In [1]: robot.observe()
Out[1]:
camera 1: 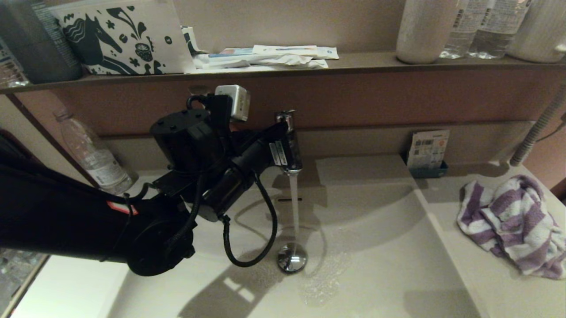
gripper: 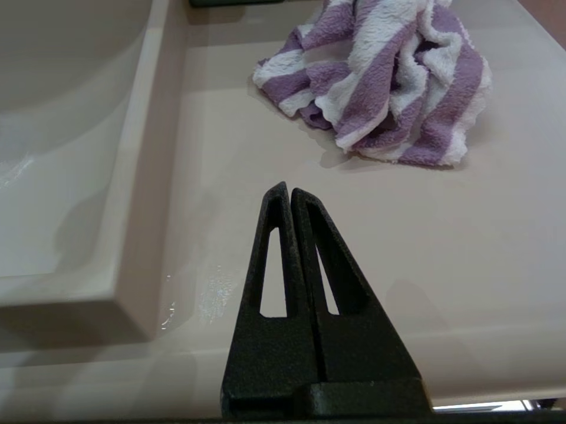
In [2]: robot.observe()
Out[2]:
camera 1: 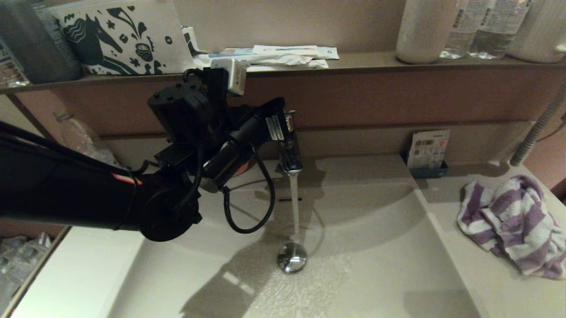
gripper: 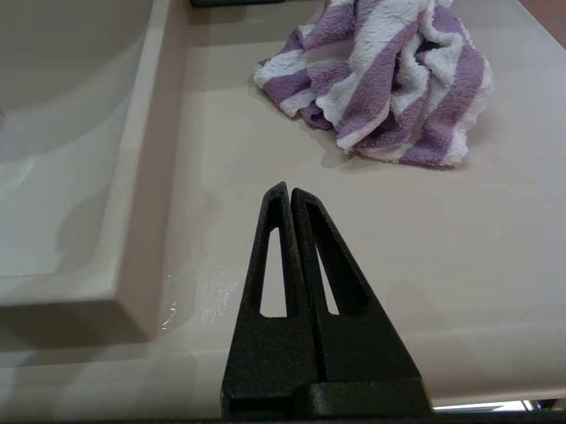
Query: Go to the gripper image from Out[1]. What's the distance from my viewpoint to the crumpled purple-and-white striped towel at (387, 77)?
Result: 24.1 centimetres
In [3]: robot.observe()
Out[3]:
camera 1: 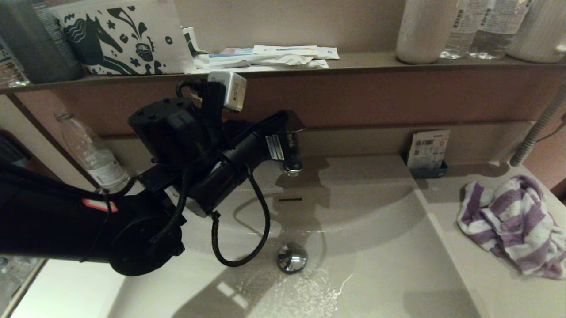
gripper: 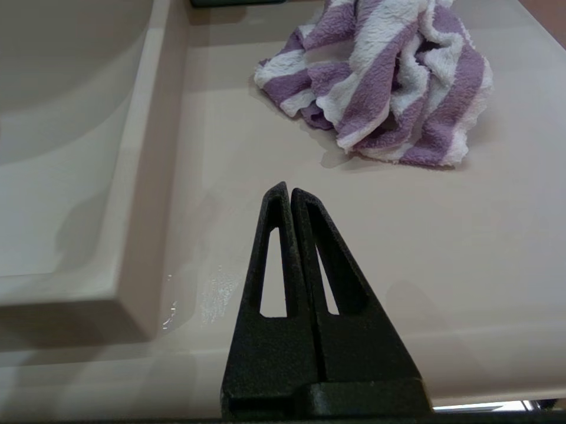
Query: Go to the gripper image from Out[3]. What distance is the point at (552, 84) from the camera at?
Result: 32.0 centimetres
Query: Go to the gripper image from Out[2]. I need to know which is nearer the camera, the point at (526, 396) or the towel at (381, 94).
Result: the point at (526, 396)
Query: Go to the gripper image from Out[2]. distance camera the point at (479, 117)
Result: 30.0 centimetres
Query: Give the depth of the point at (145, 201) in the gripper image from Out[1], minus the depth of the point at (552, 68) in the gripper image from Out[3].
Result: -9.8 centimetres
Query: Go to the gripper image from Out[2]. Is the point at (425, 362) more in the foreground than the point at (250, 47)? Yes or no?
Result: yes
